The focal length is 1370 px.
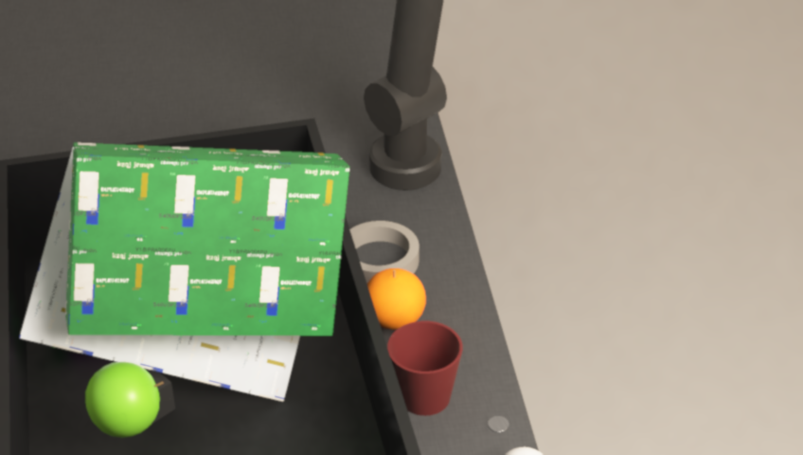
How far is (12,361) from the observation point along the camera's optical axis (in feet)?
4.773

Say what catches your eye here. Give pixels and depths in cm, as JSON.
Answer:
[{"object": "coin", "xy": [498, 424], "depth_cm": 151.2}]

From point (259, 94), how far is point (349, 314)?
0.536 meters

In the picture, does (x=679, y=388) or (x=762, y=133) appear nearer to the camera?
(x=679, y=388)

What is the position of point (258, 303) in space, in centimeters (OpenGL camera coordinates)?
(-15.2, -8.1, -145.6)

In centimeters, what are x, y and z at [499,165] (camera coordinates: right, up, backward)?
(21.8, 13.8, -304.5)

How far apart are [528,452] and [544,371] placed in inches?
45.37

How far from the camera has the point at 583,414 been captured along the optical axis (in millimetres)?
2464

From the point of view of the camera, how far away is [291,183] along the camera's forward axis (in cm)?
142.7

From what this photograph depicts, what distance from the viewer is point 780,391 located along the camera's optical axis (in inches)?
98.65

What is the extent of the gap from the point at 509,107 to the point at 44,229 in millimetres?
1649

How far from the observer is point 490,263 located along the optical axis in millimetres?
2786

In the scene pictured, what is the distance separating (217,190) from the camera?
1.407m

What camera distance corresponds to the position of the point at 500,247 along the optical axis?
2825 millimetres

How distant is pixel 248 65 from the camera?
6.831ft

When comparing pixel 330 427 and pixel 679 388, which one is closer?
pixel 330 427

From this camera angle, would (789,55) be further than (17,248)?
Yes

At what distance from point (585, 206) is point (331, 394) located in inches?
58.35
